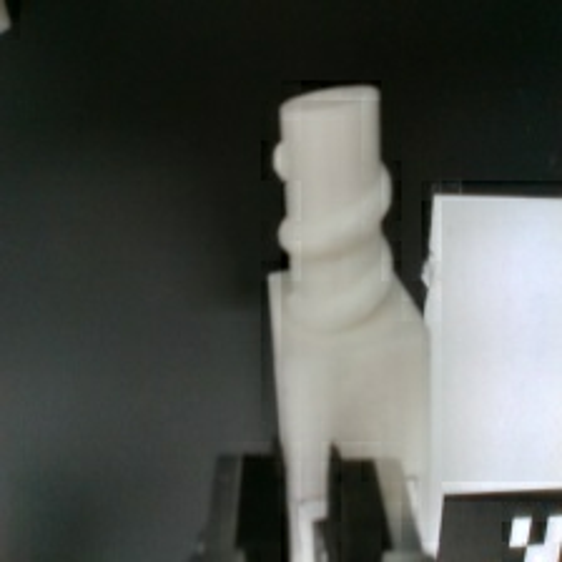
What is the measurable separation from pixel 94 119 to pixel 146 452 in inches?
2.05

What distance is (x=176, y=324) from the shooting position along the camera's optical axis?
105 mm

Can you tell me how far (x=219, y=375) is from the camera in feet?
0.357

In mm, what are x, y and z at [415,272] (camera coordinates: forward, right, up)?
(108, 35, 1)

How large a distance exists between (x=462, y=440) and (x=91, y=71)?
0.377 ft

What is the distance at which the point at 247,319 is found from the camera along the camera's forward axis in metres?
0.107

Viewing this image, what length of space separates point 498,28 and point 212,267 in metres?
0.079

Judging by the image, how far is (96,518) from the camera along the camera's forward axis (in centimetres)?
11.4

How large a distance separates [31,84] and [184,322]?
4.7 cm

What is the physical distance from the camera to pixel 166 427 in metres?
0.110

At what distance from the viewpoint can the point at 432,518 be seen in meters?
0.123

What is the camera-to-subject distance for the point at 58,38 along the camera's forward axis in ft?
0.298

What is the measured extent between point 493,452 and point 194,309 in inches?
3.60

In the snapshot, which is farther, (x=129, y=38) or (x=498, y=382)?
(x=498, y=382)

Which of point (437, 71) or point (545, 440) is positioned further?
point (545, 440)

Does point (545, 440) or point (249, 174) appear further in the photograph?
point (545, 440)

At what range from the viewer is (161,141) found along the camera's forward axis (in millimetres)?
97

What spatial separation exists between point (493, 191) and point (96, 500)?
0.390 ft

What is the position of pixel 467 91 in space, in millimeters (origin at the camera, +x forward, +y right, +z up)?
(101, 46, 26)

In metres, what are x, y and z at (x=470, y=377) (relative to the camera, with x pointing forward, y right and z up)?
(0.115, 0.054, -0.016)

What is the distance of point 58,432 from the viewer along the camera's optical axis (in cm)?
10.8
